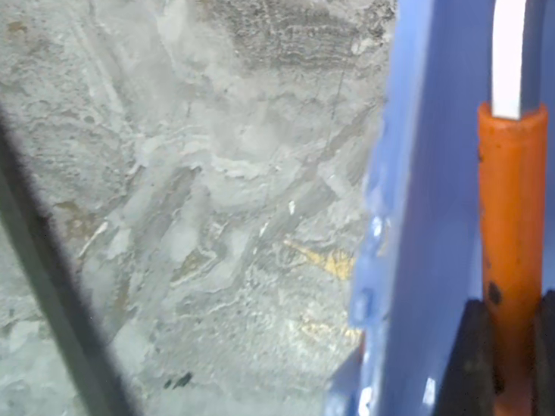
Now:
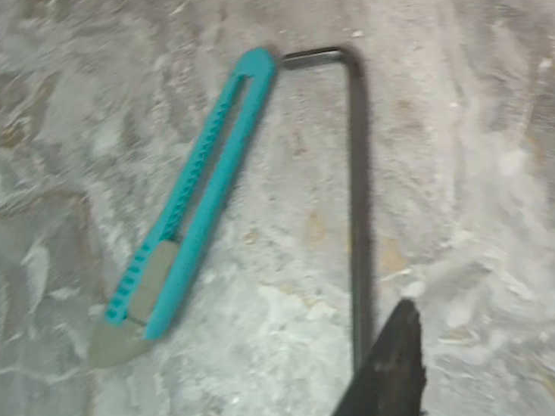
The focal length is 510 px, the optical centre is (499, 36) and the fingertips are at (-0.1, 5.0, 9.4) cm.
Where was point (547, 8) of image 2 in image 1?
out of view
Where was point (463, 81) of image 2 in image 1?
out of view
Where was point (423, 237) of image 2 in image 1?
[105, 175]
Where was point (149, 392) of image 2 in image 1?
out of view
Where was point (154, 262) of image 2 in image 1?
out of view
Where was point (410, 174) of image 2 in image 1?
[59, 109]
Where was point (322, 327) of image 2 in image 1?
[33, 350]
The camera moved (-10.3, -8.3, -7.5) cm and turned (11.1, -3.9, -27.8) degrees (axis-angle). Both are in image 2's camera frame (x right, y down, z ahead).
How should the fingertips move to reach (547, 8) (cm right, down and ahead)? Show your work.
Match in image 1: out of view, so can't triangulate
Depth by eye ≈ 29.3 cm
Right of the camera = (x - centre x) × depth / focal length = (547 - 499) × 29.3 / 510 = 2.8 cm
Down from the camera = (y - centre y) × depth / focal length = (8 - 36) × 29.3 / 510 = -1.6 cm
From the fingertips = (right, down, depth) - fingertips = (2.8, -1.6, 29.3) - (-0.1, 5.0, 9.4) = (2.9, -6.6, 19.9) cm
Would the fingertips close on that exact spot? no
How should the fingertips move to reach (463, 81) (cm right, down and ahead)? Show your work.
Match in image 1: out of view, so can't triangulate
Depth by eye ≈ 28.4 cm
Right of the camera ≈ -2.0 cm
Down from the camera ≈ 2.3 cm
From the fingertips = (right, down, depth) - fingertips = (-2.0, 2.3, 28.4) - (-0.1, 5.0, 9.4) = (-1.9, -2.7, 19.0) cm
Would the fingertips close on that exact spot? no
